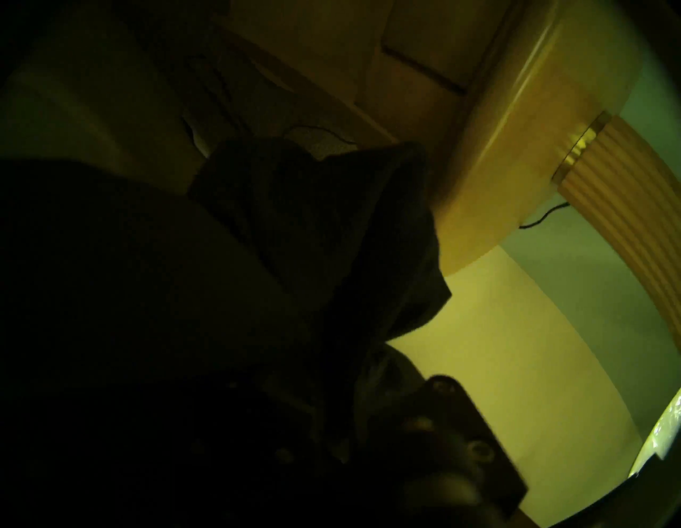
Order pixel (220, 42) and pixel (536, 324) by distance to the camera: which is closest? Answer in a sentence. Measured from the camera, the closer of pixel (220, 42) and pixel (536, 324) is pixel (220, 42).
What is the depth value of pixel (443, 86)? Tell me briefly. Looking through the camera, pixel (443, 86) is about 13.6 cm away.
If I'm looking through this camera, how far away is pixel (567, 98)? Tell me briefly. The camera's distance to pixel (567, 98) comes out to 11.8 cm.
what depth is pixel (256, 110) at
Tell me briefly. The camera sees pixel (256, 110) at a depth of 64.0 cm.
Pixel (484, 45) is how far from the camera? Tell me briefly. In camera coordinates, pixel (484, 45) has a depth of 10.8 cm.
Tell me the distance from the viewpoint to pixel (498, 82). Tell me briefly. From the lens, pixel (498, 82) is about 9.1 cm away.
